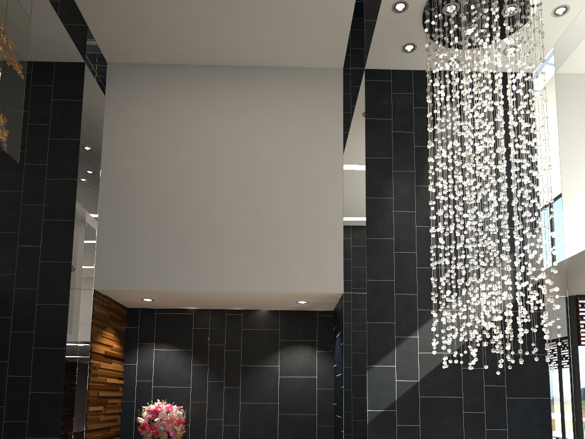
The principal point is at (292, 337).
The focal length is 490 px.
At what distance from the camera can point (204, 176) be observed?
6525mm

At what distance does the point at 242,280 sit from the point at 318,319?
171 cm

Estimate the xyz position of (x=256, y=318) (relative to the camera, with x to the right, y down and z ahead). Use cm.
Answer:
(-55, -30, 761)

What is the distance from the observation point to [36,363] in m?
6.18

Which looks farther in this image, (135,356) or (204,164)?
(135,356)

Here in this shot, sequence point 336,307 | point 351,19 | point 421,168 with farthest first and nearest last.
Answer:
1. point 336,307
2. point 421,168
3. point 351,19

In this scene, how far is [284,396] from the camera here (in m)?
7.47

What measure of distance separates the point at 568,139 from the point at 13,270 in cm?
755

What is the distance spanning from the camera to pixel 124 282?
6329 mm

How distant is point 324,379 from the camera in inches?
296

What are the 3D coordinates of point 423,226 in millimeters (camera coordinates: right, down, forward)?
(1729, -1474, 6497)

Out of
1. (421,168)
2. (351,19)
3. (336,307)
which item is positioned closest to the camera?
(351,19)

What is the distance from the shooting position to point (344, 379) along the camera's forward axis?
20.4 ft

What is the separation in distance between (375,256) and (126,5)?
416 cm

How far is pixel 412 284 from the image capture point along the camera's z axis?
6.40 m

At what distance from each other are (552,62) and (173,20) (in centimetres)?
495

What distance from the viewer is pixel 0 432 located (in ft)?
19.9

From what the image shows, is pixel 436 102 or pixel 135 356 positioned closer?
pixel 436 102

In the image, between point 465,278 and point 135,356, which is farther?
point 135,356

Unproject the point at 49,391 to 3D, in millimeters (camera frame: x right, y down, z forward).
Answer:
(-3031, 672, 6143)

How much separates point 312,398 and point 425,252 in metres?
2.70

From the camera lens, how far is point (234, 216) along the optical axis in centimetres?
647

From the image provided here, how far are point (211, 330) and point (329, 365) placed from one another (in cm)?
189
